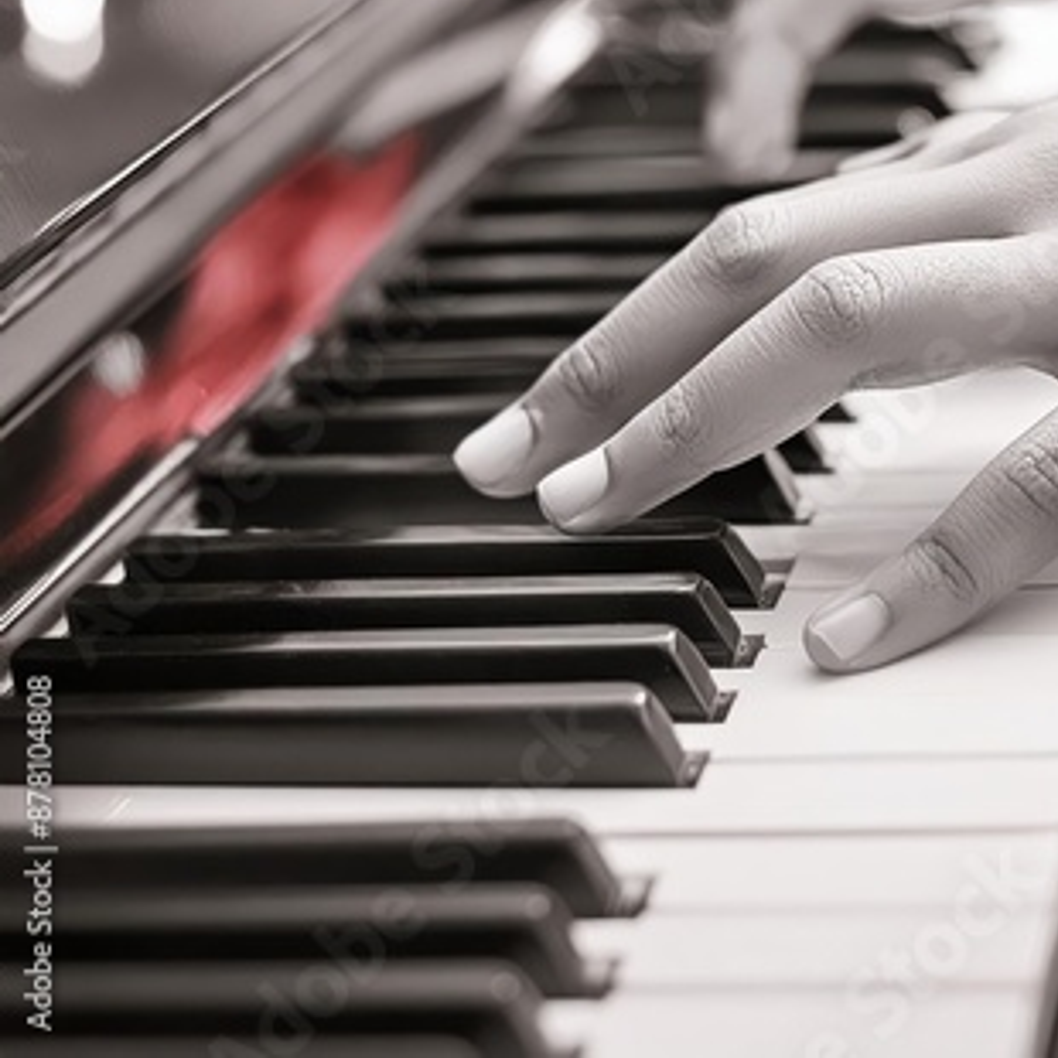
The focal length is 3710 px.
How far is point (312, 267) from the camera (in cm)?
65.0
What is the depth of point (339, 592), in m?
0.537
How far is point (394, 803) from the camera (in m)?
0.495
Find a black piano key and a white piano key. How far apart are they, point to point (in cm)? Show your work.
Black piano key: at (383, 660), depth ≈ 51.8 cm
White piano key: at (680, 817), depth ≈ 49.0 cm
Offset in the image plane ≈ 4.6 cm
Depth offset = 51.8 − 49.0 = 2.8 cm
Distance = √(offset in the image plane² + depth offset²) = √(4.6² + 2.8²) = 5.4 cm
